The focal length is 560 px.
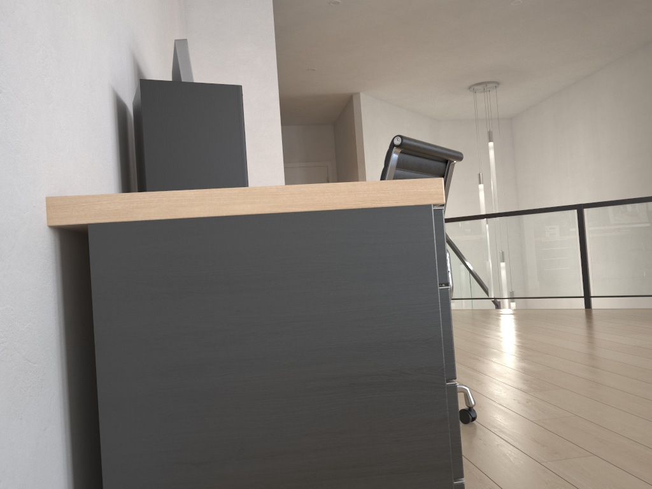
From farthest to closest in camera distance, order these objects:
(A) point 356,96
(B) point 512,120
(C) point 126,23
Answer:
(B) point 512,120 > (A) point 356,96 > (C) point 126,23

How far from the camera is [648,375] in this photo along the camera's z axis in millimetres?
2601

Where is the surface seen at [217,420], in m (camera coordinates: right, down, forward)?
(-0.16, 0.26, 0.83)

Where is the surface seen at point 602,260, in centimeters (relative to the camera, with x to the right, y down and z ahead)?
(259, 15, 530)

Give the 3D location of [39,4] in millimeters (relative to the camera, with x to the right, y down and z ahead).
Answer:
(-423, -354, 833)

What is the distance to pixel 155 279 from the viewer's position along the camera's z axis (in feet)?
2.71

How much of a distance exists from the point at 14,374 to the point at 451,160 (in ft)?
5.38

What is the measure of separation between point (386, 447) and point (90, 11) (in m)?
1.01

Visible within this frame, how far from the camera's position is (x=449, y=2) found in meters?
4.70

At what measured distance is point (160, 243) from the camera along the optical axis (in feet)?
2.72

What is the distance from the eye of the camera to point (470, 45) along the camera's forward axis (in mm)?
5718

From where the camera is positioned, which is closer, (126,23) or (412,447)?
(412,447)

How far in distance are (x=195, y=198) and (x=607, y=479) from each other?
4.39 ft

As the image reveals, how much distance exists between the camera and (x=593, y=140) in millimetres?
7040

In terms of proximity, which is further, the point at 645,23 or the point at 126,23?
the point at 645,23

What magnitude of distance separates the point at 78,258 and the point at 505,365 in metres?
2.57

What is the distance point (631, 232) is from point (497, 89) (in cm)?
297

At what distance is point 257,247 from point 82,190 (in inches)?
14.8

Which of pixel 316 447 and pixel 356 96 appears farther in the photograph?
pixel 356 96

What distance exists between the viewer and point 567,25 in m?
5.36

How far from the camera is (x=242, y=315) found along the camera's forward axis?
33.1 inches

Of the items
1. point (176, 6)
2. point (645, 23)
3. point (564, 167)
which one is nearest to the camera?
point (176, 6)

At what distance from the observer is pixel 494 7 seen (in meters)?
4.85
